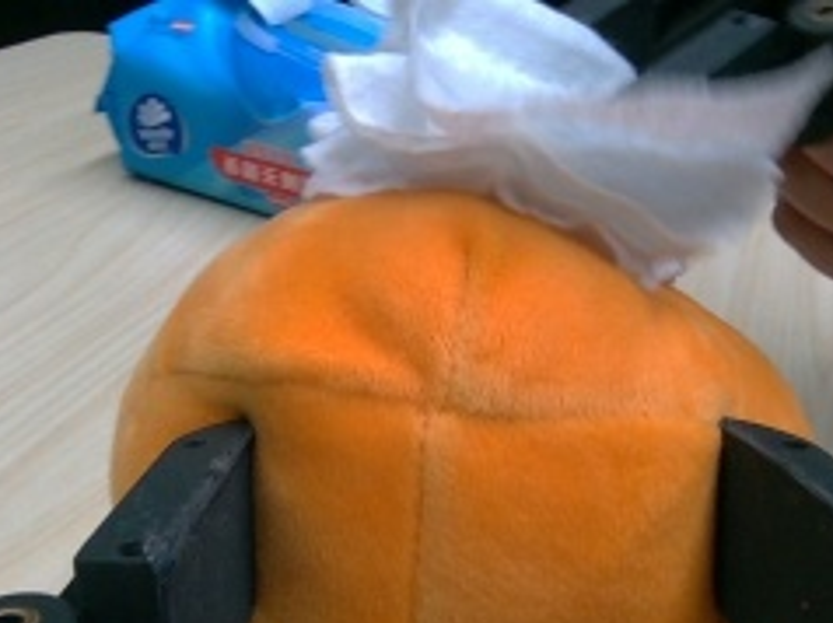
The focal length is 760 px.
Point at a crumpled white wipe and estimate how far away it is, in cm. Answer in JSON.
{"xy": [533, 120], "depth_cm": 10.8}
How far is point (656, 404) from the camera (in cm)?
8.9
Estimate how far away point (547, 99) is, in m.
0.110
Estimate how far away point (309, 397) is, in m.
0.086
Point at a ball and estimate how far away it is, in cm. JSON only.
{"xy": [463, 526], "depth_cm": 8.1}
